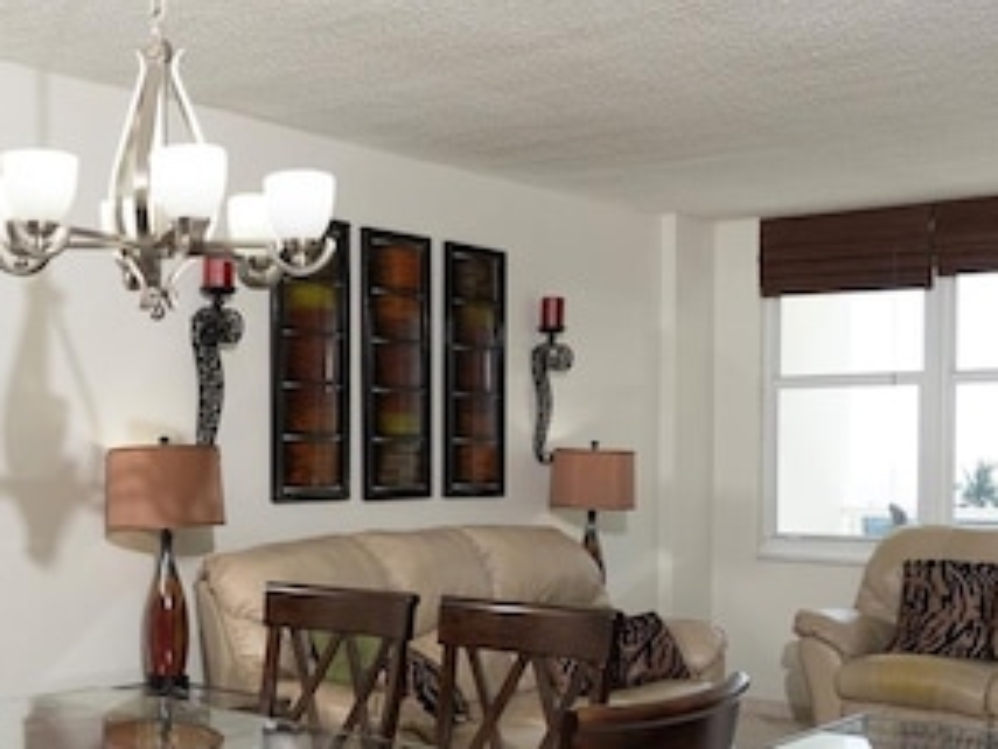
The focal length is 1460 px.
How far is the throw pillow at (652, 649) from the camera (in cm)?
514.1
